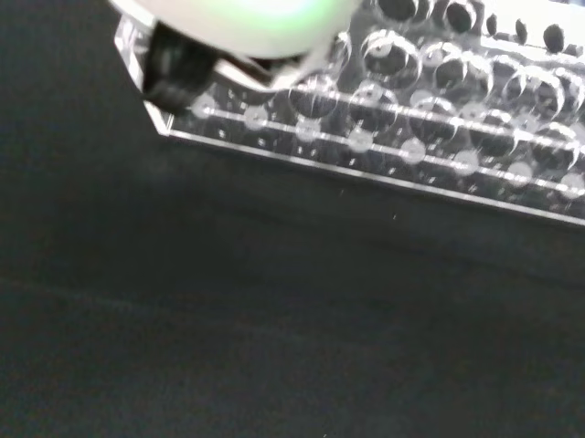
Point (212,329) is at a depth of 23.2 cm.
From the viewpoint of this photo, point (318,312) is 23.6 cm away.
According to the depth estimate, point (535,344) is 23.9 cm from the camera.
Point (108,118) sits 25.3 cm from the camera.
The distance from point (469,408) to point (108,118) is 20.0 cm.
